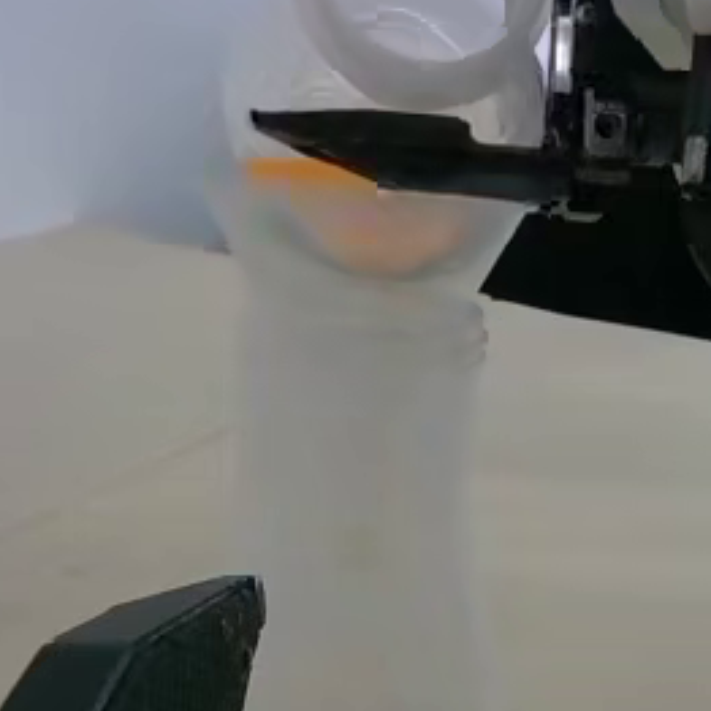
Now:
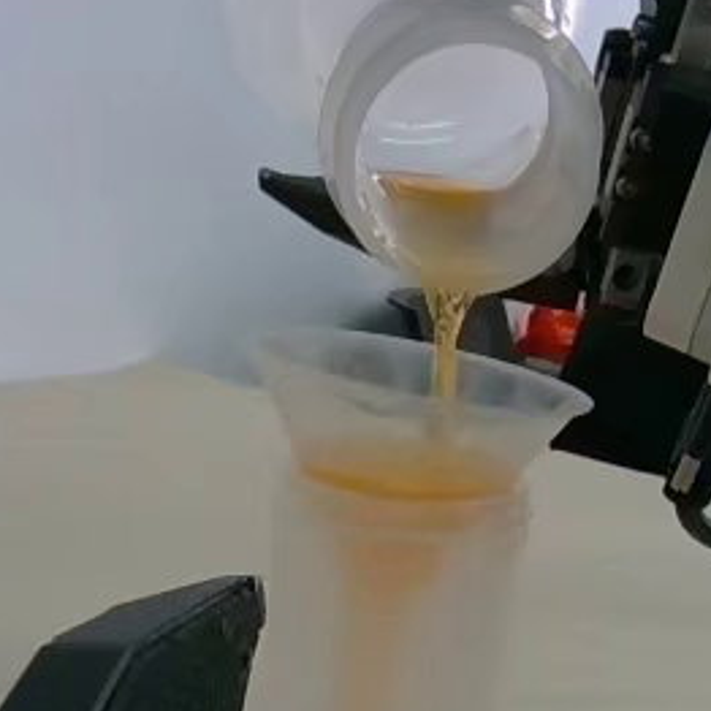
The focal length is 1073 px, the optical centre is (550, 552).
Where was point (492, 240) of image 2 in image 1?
moved
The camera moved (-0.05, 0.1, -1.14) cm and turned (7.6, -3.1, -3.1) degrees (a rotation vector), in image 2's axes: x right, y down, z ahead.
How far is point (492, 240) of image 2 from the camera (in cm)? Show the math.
Match in image 1: it moved, so can't triangulate
Estimated depth ≈ 19.4 cm
